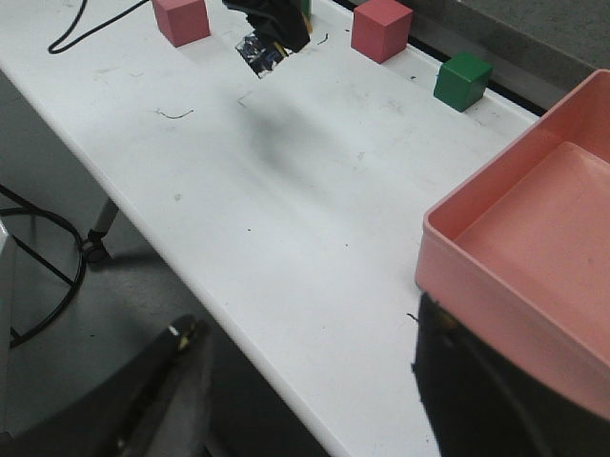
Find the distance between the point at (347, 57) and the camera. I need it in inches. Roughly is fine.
27 in
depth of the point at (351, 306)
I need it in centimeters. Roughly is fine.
46 cm
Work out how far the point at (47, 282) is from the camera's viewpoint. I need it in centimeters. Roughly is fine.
131 cm
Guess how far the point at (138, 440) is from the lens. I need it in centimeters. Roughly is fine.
7 cm
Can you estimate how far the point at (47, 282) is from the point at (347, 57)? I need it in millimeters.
1068 mm
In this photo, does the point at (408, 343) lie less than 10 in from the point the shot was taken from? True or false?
false
